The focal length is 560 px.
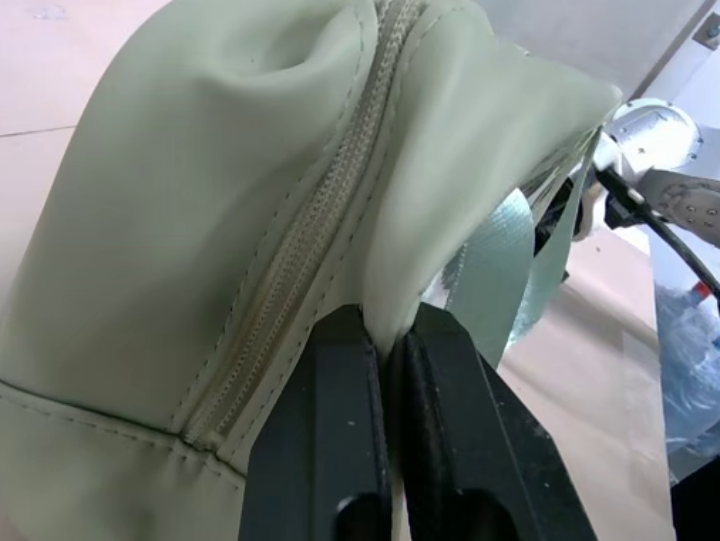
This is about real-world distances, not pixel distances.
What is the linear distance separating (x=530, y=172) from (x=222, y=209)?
0.179 ft

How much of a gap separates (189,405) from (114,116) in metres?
0.055

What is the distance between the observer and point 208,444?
105 millimetres

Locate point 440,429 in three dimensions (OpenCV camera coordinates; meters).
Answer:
(0.009, 0.018, 0.065)

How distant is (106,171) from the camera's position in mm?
97

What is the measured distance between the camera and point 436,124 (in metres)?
0.097

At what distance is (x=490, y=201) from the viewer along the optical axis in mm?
92

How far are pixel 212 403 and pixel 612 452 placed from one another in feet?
0.887

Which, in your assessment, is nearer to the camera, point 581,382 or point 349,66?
point 349,66

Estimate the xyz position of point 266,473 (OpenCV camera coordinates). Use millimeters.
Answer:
(-10, 23, 61)

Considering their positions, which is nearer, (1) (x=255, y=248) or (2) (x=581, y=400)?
(1) (x=255, y=248)

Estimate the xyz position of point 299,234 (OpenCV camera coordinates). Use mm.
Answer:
(-11, -6, 100)

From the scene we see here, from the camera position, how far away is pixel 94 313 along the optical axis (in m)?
0.102

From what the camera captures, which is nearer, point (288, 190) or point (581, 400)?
point (288, 190)

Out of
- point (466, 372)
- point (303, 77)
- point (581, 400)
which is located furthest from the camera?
point (581, 400)

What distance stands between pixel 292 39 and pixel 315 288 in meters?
0.046

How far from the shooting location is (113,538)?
11.1 cm

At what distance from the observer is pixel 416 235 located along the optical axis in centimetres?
8.7

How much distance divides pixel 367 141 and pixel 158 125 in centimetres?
3.7

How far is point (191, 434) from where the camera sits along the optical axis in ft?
0.347

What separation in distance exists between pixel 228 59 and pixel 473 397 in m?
0.071

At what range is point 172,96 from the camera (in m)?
0.096

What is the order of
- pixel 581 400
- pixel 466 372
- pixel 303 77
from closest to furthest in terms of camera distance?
pixel 466 372
pixel 303 77
pixel 581 400
